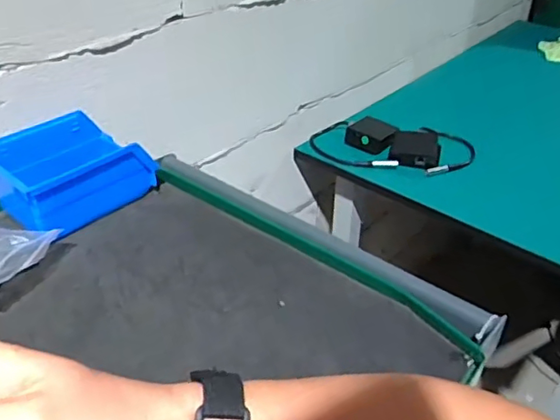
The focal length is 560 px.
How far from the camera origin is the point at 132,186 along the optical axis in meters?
0.59

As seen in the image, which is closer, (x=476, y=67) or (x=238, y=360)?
(x=238, y=360)

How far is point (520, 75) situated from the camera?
1.24 m

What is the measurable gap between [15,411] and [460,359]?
30.7cm

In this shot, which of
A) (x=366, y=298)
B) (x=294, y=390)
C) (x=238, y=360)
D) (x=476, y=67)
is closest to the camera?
(x=294, y=390)

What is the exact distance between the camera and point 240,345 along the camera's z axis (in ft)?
1.43

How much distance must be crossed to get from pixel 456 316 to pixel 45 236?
375 millimetres

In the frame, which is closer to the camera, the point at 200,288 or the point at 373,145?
the point at 200,288

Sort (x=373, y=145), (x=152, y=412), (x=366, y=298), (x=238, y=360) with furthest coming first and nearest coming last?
(x=373, y=145) → (x=366, y=298) → (x=238, y=360) → (x=152, y=412)

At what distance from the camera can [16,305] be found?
477mm

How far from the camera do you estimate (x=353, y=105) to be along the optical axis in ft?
4.84

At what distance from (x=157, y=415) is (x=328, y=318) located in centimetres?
21.0

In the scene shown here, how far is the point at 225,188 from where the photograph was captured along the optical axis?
652 mm

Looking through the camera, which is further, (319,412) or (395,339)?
(395,339)

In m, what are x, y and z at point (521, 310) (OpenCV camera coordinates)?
(0.589, 0.245, 1.353)

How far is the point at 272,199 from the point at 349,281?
0.54 m

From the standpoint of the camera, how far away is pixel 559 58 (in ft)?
4.58

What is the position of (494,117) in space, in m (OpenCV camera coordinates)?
(0.456, -0.196, 1.184)

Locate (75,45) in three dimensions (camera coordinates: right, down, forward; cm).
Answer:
(-21.2, -17.1, 59.4)

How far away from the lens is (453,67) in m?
1.38

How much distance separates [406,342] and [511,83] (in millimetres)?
947

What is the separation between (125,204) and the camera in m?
0.60

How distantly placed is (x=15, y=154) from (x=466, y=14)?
119.6 centimetres
